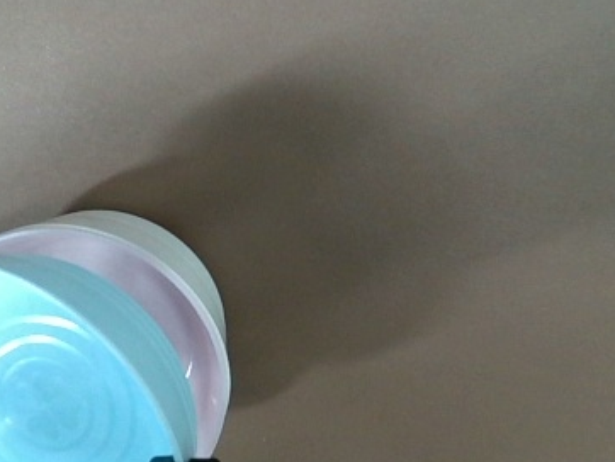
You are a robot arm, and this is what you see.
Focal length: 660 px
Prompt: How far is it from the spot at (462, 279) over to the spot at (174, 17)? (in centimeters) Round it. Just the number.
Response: 14

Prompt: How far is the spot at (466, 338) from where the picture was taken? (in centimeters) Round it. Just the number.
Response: 26

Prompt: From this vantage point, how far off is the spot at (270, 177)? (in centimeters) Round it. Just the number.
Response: 25

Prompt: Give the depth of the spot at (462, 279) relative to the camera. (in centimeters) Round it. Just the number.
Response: 26

